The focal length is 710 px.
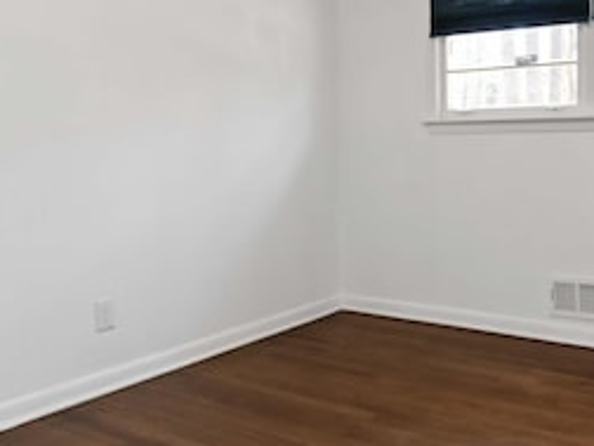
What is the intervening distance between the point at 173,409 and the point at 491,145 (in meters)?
2.04

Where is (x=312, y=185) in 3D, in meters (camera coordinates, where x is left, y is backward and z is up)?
(-0.11, -4.23, 0.23)

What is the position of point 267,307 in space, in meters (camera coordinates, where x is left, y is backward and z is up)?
(0.14, -3.98, -0.45)

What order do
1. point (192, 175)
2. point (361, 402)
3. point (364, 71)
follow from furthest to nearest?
point (364, 71) → point (192, 175) → point (361, 402)

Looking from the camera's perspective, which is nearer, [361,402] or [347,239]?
[361,402]

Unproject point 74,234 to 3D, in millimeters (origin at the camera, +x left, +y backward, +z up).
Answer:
(897, -3085, -37)

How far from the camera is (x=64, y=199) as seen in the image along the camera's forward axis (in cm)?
304

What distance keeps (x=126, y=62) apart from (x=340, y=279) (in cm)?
193

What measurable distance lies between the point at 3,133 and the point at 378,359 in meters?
1.90

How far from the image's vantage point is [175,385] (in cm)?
326

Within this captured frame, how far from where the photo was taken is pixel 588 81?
10.9ft

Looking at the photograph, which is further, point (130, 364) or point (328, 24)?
point (328, 24)

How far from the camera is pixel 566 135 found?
340 centimetres

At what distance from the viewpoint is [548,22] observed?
133 inches

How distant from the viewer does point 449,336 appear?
12.4ft

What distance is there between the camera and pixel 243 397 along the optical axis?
120 inches

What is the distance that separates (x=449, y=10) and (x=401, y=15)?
327 mm

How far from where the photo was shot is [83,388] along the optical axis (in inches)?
124

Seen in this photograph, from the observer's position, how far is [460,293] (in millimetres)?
3908

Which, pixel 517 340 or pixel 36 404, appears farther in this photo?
pixel 517 340

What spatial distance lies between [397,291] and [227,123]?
1.41 metres

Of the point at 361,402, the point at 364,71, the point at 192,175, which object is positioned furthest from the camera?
the point at 364,71

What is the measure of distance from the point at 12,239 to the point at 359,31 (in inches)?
89.9
